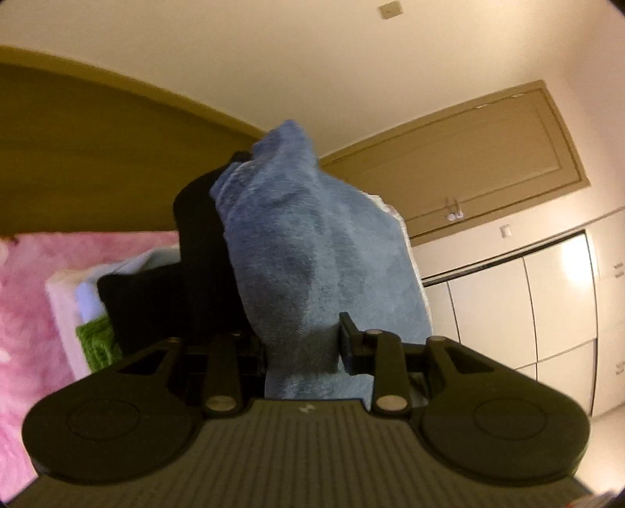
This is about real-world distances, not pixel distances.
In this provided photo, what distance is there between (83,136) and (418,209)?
210.7 cm

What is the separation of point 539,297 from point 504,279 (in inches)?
13.29

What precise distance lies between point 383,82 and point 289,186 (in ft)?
5.525

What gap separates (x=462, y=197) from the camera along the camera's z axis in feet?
6.274

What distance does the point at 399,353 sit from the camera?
0.278ft

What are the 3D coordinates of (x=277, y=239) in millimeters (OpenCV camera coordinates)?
(-12, -5, 119)

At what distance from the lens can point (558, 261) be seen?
1.539 metres

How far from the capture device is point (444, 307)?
6.219ft

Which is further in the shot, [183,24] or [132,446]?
[183,24]

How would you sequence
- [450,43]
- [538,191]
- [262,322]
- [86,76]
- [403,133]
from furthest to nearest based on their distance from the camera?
[403,133] > [538,191] > [450,43] > [86,76] > [262,322]

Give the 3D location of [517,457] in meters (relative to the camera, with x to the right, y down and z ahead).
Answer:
(0.041, 0.040, 0.035)

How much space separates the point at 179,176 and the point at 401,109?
5.140 feet

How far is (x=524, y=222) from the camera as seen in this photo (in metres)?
1.657

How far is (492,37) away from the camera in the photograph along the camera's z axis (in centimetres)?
103.8

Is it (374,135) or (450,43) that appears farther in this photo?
(374,135)

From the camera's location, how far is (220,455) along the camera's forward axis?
0.144 ft

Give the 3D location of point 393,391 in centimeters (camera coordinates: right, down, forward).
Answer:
(2.2, 3.5, 6.5)

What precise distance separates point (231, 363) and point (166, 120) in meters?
1.295

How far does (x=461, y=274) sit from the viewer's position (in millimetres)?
1852

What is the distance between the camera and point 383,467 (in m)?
0.041

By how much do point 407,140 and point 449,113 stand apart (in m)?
0.416

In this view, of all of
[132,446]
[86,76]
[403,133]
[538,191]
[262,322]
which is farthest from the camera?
[403,133]

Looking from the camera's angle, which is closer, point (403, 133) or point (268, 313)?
point (268, 313)
